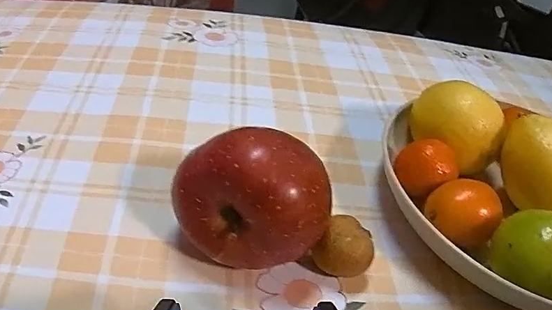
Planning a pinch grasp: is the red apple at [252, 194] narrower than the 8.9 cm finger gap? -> Yes.
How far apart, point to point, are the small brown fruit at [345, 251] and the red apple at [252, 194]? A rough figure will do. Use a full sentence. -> distance from the small brown fruit at [345, 251] to the red apple at [252, 194] is roughly 5 cm
